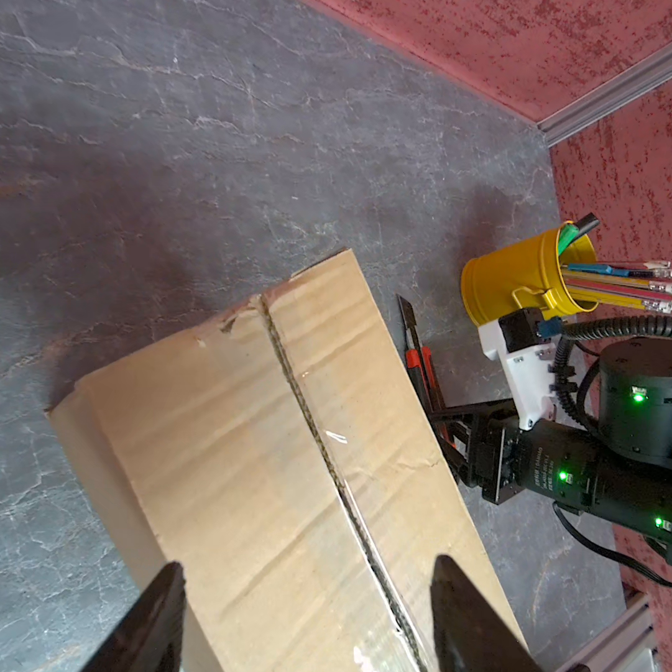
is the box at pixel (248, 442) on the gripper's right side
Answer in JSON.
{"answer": false}

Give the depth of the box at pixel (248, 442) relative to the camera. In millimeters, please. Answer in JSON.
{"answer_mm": 155}

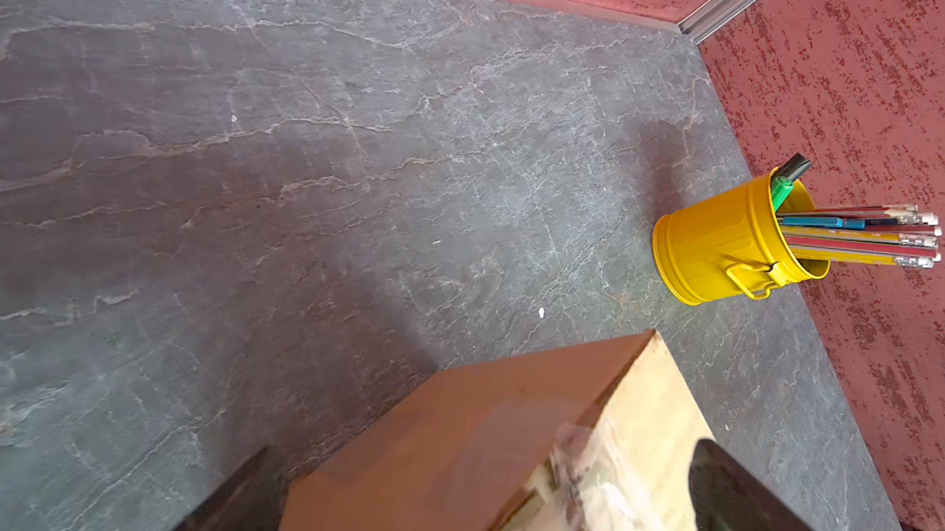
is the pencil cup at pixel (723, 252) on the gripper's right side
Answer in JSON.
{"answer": true}

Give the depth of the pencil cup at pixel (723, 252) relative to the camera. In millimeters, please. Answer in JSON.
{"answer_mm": 374}

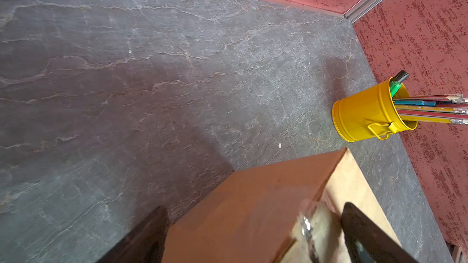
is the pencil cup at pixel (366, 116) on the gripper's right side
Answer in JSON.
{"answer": true}

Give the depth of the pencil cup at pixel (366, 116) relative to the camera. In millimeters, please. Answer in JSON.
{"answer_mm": 338}

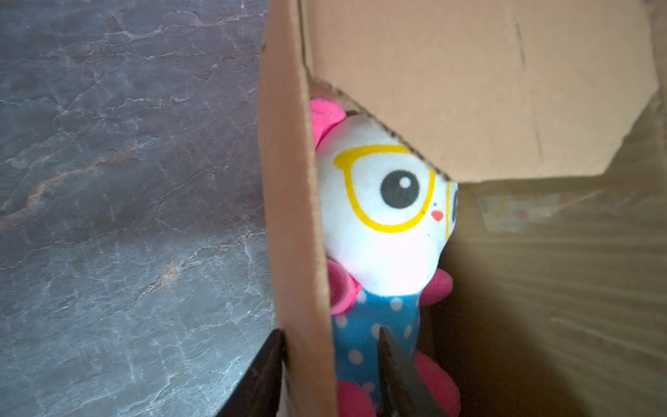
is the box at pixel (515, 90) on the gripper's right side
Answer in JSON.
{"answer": true}

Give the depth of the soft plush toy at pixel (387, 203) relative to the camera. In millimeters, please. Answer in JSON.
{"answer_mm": 121}

